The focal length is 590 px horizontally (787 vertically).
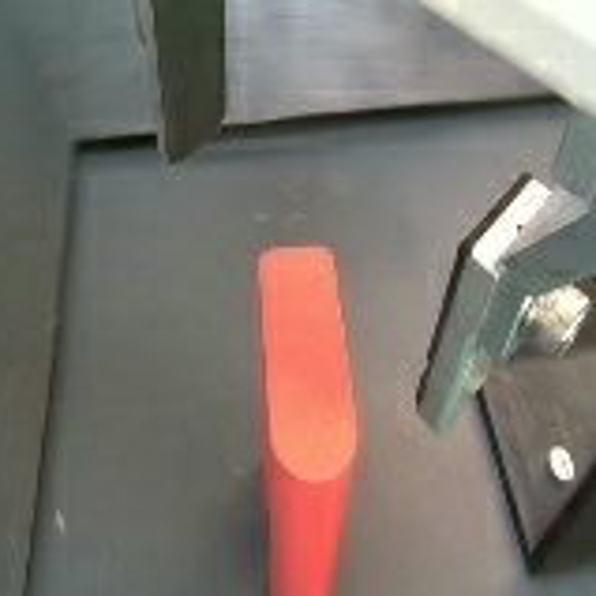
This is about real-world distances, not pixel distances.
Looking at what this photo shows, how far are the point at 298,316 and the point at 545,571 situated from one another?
0.142 m

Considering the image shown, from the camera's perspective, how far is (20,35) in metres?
0.346

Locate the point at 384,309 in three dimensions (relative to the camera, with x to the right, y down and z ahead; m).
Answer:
(0.045, 0.005, 0.311)

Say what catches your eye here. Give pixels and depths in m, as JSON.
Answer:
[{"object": "dark worktop", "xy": [136, 594], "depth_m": 0.232}]

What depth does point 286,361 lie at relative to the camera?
169mm

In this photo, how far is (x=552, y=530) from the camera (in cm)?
22.4

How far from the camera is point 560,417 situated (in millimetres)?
273

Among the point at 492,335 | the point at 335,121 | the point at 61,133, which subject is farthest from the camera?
the point at 335,121

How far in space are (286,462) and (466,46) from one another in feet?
0.957

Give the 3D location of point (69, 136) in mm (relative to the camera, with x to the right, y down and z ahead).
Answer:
(-138, -73, 353)

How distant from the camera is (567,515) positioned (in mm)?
213

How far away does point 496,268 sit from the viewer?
114mm

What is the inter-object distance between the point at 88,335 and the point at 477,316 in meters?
0.226

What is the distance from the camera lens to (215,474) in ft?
0.853

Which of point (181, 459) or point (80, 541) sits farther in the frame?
point (181, 459)

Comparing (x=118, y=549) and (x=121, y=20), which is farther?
(x=121, y=20)

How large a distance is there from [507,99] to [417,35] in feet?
0.217

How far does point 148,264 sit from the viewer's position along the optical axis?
0.320m
